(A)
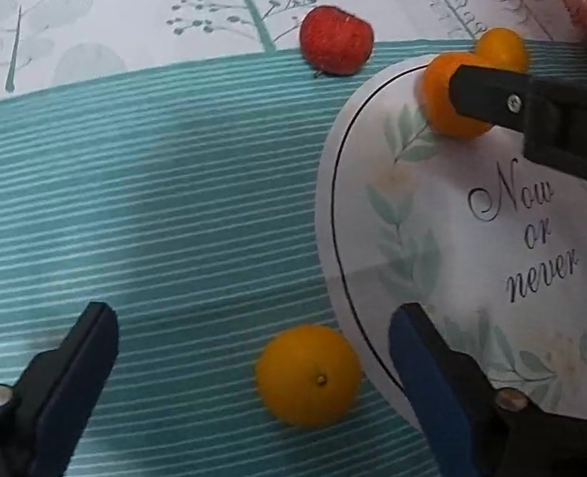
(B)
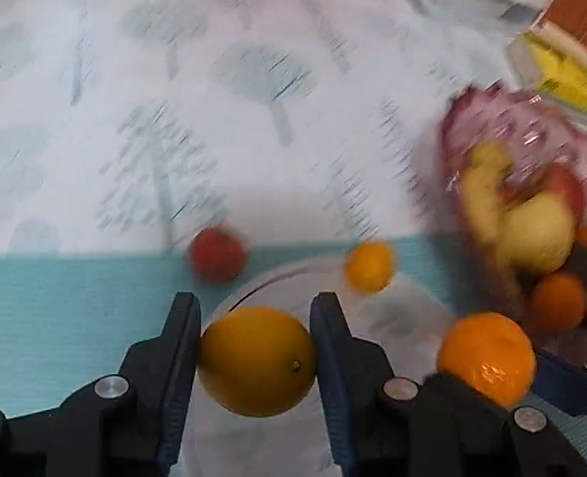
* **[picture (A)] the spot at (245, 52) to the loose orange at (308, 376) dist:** 14.9 centimetres.
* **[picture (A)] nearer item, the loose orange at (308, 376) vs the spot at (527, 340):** The loose orange at (308, 376).
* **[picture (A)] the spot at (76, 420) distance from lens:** 7.8 centimetres.
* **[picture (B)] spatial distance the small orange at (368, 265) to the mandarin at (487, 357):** 12.8 centimetres.
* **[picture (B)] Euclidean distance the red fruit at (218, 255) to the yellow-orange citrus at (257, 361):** 14.4 centimetres.
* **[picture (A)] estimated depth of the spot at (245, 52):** 19.1 centimetres.
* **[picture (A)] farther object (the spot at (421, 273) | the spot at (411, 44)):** The spot at (411, 44).
